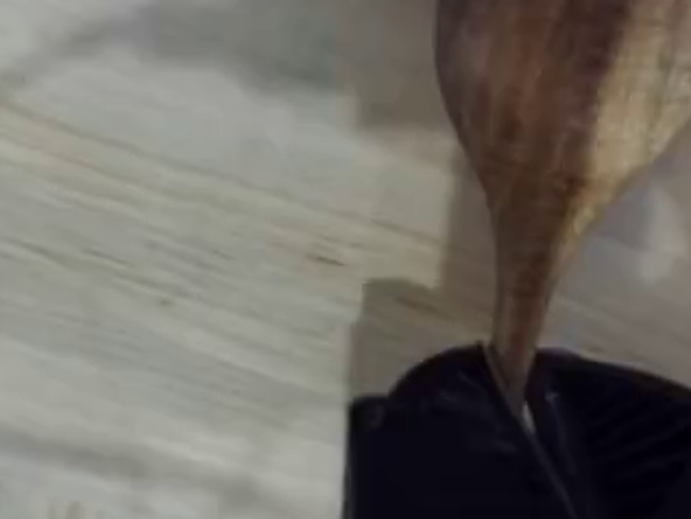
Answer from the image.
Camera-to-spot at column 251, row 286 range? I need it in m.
approx. 0.24 m
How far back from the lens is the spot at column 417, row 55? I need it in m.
approx. 0.23 m
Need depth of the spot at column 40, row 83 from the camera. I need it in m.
approx. 0.23 m
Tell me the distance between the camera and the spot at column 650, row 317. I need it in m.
approx. 0.25 m
